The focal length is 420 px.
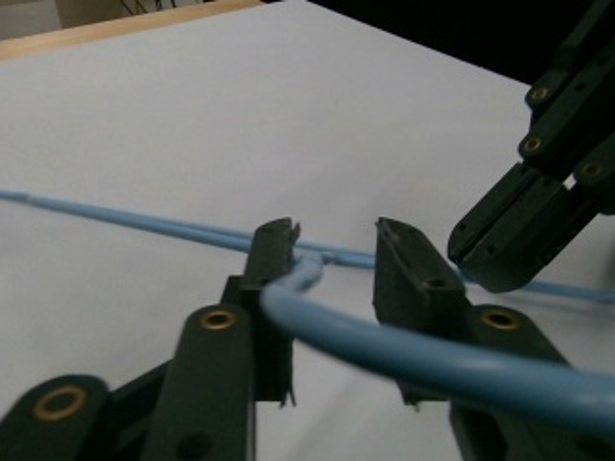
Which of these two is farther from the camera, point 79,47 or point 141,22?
point 141,22

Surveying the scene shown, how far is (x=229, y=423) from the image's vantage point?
5.2 cm

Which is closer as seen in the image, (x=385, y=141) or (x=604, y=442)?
(x=604, y=442)

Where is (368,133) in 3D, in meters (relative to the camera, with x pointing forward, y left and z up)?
(0.332, -0.047, 0.077)

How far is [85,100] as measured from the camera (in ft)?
1.015

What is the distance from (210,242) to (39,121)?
166 millimetres

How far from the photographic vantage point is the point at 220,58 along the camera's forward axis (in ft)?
1.303

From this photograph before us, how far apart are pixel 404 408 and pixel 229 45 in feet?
1.252

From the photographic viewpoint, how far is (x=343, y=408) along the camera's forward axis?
0.171 meters

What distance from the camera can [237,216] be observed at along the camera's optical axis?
0.243 metres

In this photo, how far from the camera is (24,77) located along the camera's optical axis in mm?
320

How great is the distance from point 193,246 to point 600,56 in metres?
0.189

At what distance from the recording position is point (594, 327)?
0.222m

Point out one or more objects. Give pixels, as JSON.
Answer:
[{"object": "curved hook", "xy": [337, 333]}]

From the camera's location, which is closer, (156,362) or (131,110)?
(156,362)

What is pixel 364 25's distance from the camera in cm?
52.2

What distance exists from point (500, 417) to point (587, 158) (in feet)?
0.332

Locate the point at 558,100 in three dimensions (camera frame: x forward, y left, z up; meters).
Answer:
(0.145, -0.086, 0.044)
